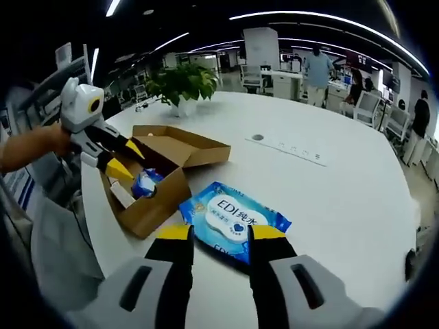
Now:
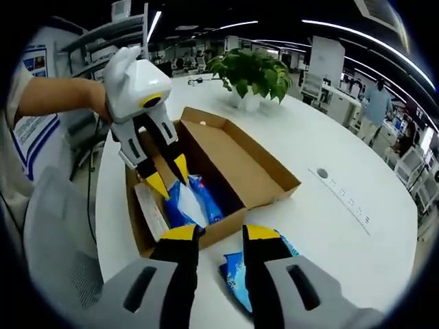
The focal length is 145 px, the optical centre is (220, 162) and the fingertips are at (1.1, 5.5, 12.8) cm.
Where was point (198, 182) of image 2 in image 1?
[153, 172]
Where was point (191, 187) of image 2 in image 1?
[148, 176]
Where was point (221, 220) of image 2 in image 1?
[165, 178]
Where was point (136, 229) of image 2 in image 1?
[114, 209]
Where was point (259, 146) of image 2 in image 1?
[195, 135]
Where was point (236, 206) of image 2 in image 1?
[174, 168]
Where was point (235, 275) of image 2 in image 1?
[191, 220]
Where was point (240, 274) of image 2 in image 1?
[195, 218]
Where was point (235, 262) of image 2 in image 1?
[187, 209]
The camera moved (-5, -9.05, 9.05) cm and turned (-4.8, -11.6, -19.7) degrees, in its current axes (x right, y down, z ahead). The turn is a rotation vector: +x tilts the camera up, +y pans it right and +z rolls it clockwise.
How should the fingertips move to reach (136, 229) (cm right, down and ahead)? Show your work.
Same point in image 1: (114, 209)
Lens distortion: too large to triangulate
Depth by eye ≈ 16.1 cm
Right of the camera ≈ -11.6 cm
Down from the camera ≈ 9.4 cm
Offset = (right, down, depth) − fingertips = (-11.6, 9.4, 16.1) − (1.1, 5.5, 12.8) = (-12.7, 3.9, 3.3) cm
Between the fingers? no
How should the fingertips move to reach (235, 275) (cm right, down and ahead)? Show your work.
Same point in image 1: (191, 220)
Lens distortion: too large to triangulate
Depth by eye ≈ 15.3 cm
Right of the camera ≈ 2.1 cm
Down from the camera ≈ 15.7 cm
Offset = (right, down, depth) − fingertips = (2.1, 15.7, 15.3) − (1.1, 5.5, 12.8) = (1.0, 10.2, 2.5) cm
Between the fingers? no
